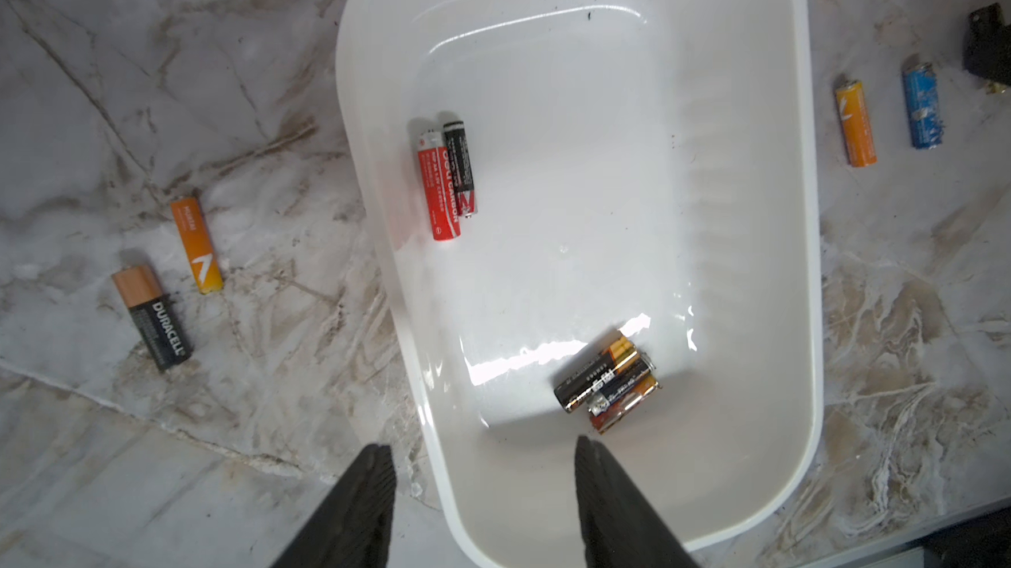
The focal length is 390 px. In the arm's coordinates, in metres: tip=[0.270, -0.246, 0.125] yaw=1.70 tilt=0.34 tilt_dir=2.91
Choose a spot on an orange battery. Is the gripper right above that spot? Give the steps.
Orange battery: pixel (185, 209)
Going straight down, the gripper lands at: (460, 312)
Offset right in the picture ≈ -0.126 m
Offset up in the picture ≈ 0.054 m
Picture right, in the arm's axes = (cos(yaw), sin(yaw)) = (cos(1.70), sin(1.70)) = (-0.129, 0.992)
Picture up, in the arm's axes = (-sin(yaw), cos(yaw)) = (-0.992, -0.129)
Move = offset right × picture right + offset up × picture up = -0.126 × (-0.129, 0.992) + 0.054 × (-0.992, -0.129) = (-0.037, -0.132) m
New position = tip + move = (0.270, -0.246) + (-0.037, -0.132) = (0.233, -0.378) m
Distance to move = √((-0.037)² + (-0.132)²) = 0.137 m
Lined up (within 0.02 m)? 0.137 ≥ 0.02, so no
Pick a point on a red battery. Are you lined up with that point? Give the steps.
Red battery: pixel (433, 152)
Going straight down, the gripper lands at: (460, 312)
Offset right in the picture ≈ -0.012 m
Offset up in the picture ≈ 0.077 m
Picture right, in the arm's axes = (cos(yaw), sin(yaw)) = (cos(1.70), sin(1.70)) = (-0.129, 0.992)
Picture up, in the arm's axes = (-sin(yaw), cos(yaw)) = (-0.992, -0.129)
Move = offset right × picture right + offset up × picture up = -0.012 × (-0.129, 0.992) + 0.077 × (-0.992, -0.129) = (-0.075, -0.022) m
New position = tip + move = (0.270, -0.246) + (-0.075, -0.022) = (0.195, -0.268) m
Distance to move = √((-0.075)² + (-0.022)²) = 0.078 m
Lined up (within 0.02 m)? 0.078 ≥ 0.02, so no
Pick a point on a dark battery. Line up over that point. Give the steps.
Dark battery: pixel (616, 357)
Going straight down, the gripper lands at: (460, 312)
Offset right in the picture ≈ 0.084 m
Offset up in the picture ≈ -0.025 m
Picture right, in the arm's axes = (cos(yaw), sin(yaw)) = (cos(1.70), sin(1.70)) = (-0.129, 0.992)
Picture up, in the arm's axes = (-sin(yaw), cos(yaw)) = (-0.992, -0.129)
Move = offset right × picture right + offset up × picture up = 0.084 × (-0.129, 0.992) + (-0.025) × (-0.992, -0.129) = (0.014, 0.087) m
New position = tip + move = (0.270, -0.246) + (0.014, 0.087) = (0.284, -0.159) m
Distance to move = √(0.014² + 0.087²) = 0.088 m
Lined up to begin with (within 0.02 m)? 0.088 ≥ 0.02, so no
